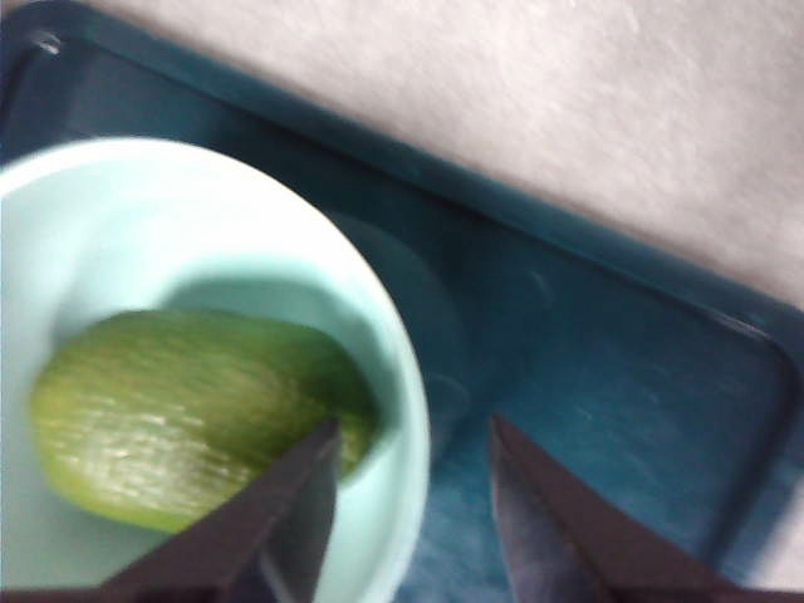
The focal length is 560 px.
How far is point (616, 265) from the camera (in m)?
0.15
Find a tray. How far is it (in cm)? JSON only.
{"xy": [603, 364], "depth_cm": 15.6}
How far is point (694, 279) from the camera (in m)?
0.15
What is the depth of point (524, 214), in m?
0.15
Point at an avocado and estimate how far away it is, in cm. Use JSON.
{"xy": [177, 422], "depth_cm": 11.4}
